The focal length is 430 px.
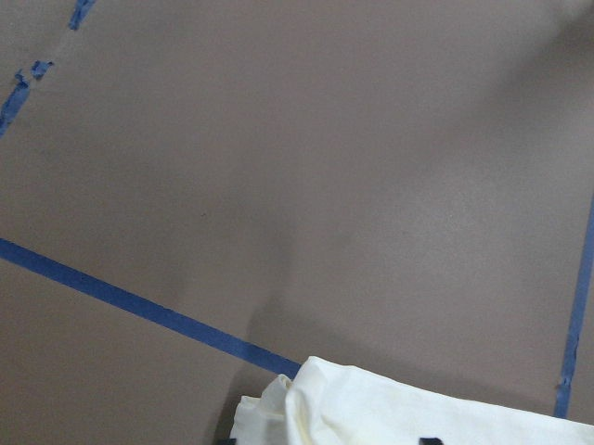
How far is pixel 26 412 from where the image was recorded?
0.731 feet

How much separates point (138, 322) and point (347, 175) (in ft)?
0.522

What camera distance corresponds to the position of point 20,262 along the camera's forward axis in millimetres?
240

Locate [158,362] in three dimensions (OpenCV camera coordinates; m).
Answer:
(-0.078, 0.077, 0.241)

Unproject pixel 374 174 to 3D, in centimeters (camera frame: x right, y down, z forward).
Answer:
(5.3, -3.5, 29.6)

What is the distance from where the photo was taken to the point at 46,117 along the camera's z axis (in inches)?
10.36

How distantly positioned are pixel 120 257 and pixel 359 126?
7.03 inches

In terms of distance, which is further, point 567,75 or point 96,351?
point 567,75

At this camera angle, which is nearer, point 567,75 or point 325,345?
point 325,345

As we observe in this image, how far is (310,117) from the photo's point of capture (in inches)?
11.71

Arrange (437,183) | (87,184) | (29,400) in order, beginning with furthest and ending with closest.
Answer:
(437,183), (87,184), (29,400)

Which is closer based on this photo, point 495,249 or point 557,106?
point 495,249

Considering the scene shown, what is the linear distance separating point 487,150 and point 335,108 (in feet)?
0.388

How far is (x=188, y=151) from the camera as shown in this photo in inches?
10.82

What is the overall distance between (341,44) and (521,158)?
0.159 m

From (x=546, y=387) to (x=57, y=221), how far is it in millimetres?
322

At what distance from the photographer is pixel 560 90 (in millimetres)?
347

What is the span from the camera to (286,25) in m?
0.312

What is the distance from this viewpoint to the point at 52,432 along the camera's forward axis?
22.3cm

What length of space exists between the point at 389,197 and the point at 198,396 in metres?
0.172

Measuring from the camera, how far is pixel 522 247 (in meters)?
0.305

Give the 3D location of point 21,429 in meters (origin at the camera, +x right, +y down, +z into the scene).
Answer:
(-0.142, 0.105, 0.220)

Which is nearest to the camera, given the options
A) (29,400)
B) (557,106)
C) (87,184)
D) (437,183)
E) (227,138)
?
(29,400)
